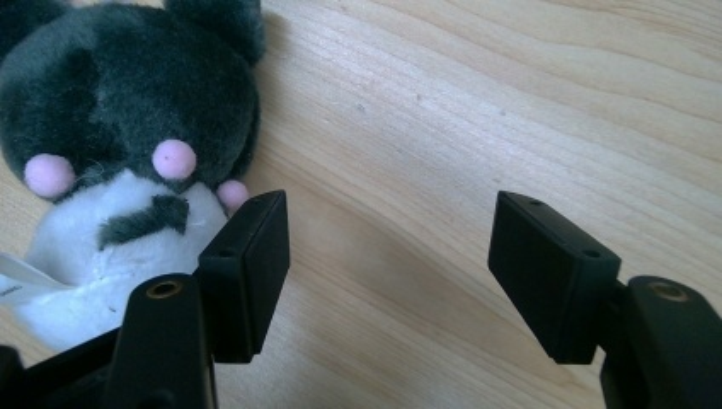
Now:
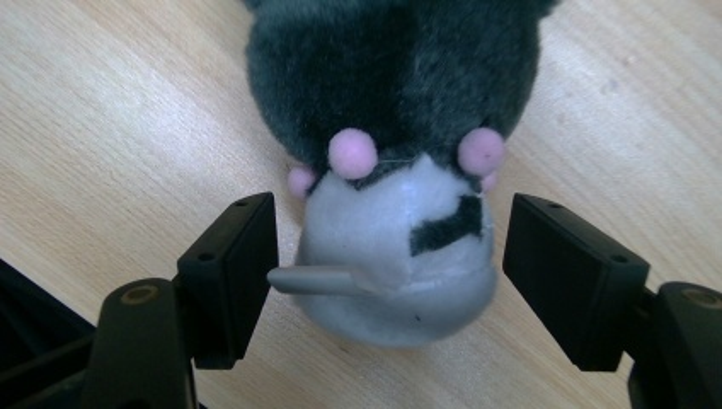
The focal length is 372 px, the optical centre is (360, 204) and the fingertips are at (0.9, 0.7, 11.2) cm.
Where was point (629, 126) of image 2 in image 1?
[383, 137]
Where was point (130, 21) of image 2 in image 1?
out of view
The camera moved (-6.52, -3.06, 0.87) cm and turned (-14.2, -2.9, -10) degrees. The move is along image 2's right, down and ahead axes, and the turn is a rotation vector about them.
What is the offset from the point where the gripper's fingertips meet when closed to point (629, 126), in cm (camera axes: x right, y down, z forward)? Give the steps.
Same point in image 1: (383, 137)
Lens distortion: small
Without the rotation = (383, 137) rotated by (14.2, 2.9, 10) degrees = (425, 42)
Shift in x = 425 − 629 = -204 px
Pixels from centre = 425 − 360 = 65 px
Depth = (focal length × move right − pixels from centre × move ahead) ÷ shift = (372 × (-6.52) − 65 × 0.87) ÷ (-204) = (-2425.44 − 56.55) ÷ (-204) = -2481.99 ÷ (-204) = 12.2 cm
Right of the camera = (x − centre x) × depth ÷ focal length = (629 − 360) × 12.2 ÷ 372 = 8.8 cm
Down from the camera = (y − centre y) × depth ÷ focal length = (126 − 204) × 12.2 ÷ 372 = -2.6 cm
From the fingertips = (right, down, depth) − fingertips = (8.8, -2.6, 12.2) − (0.9, 0.7, 11.2) = (7.9, -3.3, 1.0) cm
Between the fingers? no
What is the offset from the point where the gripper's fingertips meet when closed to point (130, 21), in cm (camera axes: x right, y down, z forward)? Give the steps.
Same point in image 1: out of view, so can't triangulate
Depth by eye ≈ 12.0 cm
Right of the camera = (x − centre x) × depth ÷ focal length = (130 − 360) × 12.0 ÷ 372 = -7.4 cm
Down from the camera = (y − centre y) × depth ÷ focal length = (21 − 204) × 12.0 ÷ 372 = -5.9 cm
From the fingertips = (right, down, depth) − fingertips = (-7.4, -5.9, 12.0) − (0.9, 0.7, 11.2) = (-8.3, -6.6, 0.8) cm
Between the fingers? no
